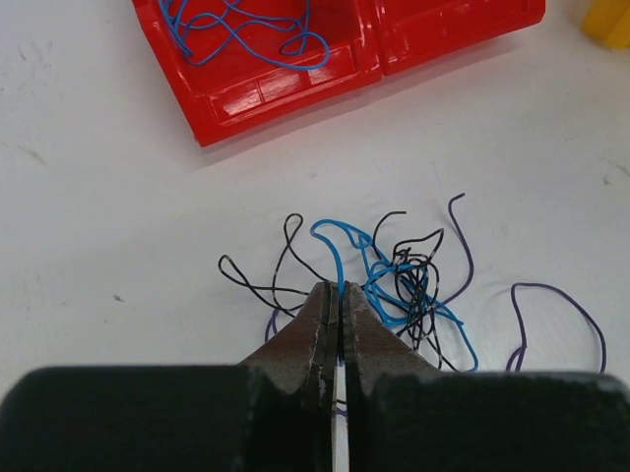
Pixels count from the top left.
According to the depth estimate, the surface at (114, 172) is 28.1 centimetres from the camera.
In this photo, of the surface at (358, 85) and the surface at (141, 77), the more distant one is the surface at (141, 77).
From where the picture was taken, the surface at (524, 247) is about 24.6 centimetres away.
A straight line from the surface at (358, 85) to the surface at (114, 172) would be 16.6 centimetres long.
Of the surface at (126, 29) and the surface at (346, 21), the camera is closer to the surface at (346, 21).
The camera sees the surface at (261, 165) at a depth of 27.8 centimetres.
